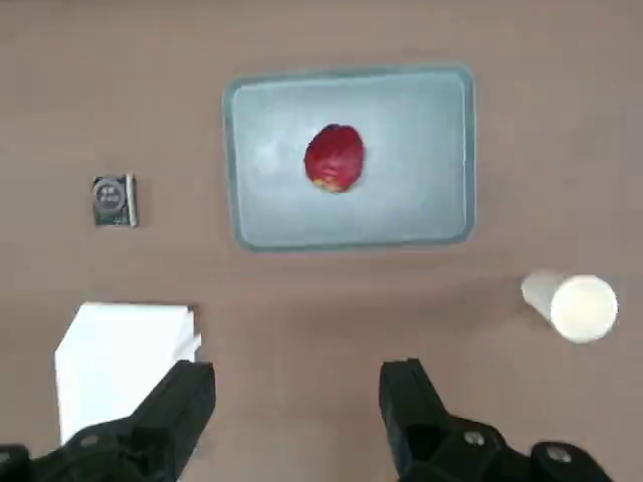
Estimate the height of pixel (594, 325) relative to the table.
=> 0.104 meters
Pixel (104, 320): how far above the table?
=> 0.051 meters
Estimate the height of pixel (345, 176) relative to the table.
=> 0.051 meters
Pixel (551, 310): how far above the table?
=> 0.098 meters
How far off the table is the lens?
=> 0.568 meters
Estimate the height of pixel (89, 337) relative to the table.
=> 0.064 meters
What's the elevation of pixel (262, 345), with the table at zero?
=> 0.000 meters
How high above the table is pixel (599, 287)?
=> 0.103 meters
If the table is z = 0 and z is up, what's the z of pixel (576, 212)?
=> 0.000 meters
